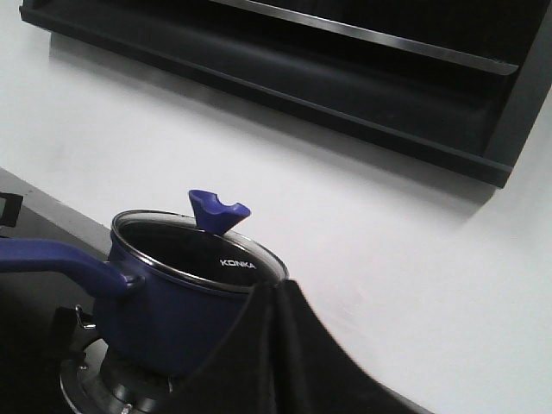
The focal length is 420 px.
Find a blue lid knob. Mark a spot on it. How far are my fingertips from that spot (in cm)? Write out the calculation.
Where the fingertips would meet: pixel (284, 313), depth ≈ 11.7 cm
Blue lid knob: pixel (216, 217), depth ≈ 38.8 cm
Ahead = object depth - fingertip depth = 38.8 - 11.7 = 27.1 cm
Right of the fingertips ≈ -5.5 cm
Down from the fingertips ≈ -1.3 cm
Distance = √(ahead² + right² + down²) = √(27.1² + (-5.5)² + (-1.3)²) = 27.7 cm
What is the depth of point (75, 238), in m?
0.684
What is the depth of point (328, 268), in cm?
62.1
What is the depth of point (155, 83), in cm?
74.2
